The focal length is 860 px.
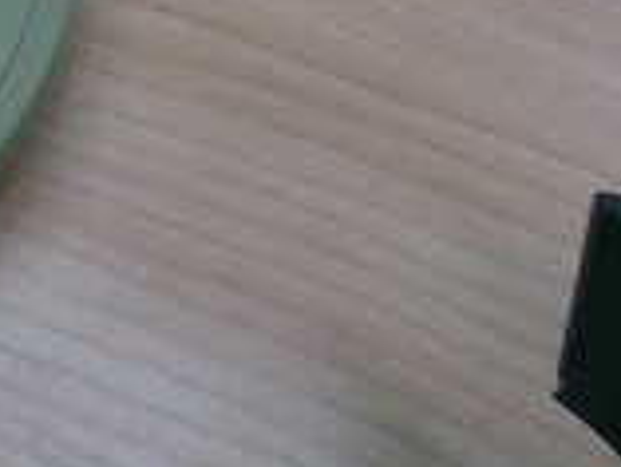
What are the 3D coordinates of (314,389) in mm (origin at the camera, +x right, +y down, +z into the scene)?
(0, 21, 124)

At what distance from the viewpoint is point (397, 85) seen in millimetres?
154

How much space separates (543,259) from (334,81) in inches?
1.70

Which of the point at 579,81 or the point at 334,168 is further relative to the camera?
the point at 579,81

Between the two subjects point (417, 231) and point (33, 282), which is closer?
point (33, 282)

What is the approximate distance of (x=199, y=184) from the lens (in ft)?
0.439

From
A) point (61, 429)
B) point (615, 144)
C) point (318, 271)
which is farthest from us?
point (615, 144)

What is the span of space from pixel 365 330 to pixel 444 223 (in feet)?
0.078

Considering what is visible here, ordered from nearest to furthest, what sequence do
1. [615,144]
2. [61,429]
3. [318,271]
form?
[61,429]
[318,271]
[615,144]

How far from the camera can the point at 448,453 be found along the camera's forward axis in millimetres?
126

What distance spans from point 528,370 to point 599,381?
4.3 cm

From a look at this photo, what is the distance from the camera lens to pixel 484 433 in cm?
12.9

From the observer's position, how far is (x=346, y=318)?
0.131 metres

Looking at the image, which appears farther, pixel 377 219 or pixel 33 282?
pixel 377 219

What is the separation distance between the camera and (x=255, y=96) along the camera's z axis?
144mm

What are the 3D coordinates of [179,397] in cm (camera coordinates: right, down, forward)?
(-1.8, 2.2, 11.8)

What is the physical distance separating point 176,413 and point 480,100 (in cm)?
7.8

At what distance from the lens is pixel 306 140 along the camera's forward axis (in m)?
0.143

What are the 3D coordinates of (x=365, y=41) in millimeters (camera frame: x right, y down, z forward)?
(9, -34, 157)

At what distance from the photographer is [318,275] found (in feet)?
0.435

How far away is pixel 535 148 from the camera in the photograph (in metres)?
0.156

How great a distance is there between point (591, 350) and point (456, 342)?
4.2cm

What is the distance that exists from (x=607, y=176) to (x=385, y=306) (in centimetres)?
4.9
